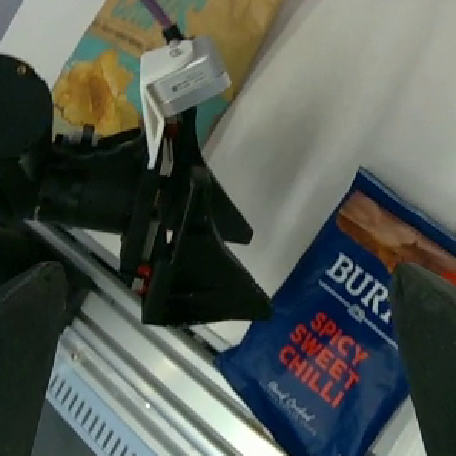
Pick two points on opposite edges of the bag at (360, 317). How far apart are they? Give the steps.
Physical size ~ 18.6 cm
Edge pixels: (272, 433), (432, 223)
Apparent size = sqrt((432 - 272)**2 + (433 - 223)**2) = 264 px
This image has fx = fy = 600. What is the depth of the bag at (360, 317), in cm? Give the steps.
Distance = focal length * physical size / apparent size = 600 * 18.6 / 264 = 42.3 cm
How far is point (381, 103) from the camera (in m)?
0.48
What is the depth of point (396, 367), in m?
0.39
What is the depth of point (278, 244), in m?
0.49
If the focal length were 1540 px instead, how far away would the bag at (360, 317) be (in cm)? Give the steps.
Distance = focal length * physical size / apparent size = 1540 * 18.6 / 264 = 108.5 cm
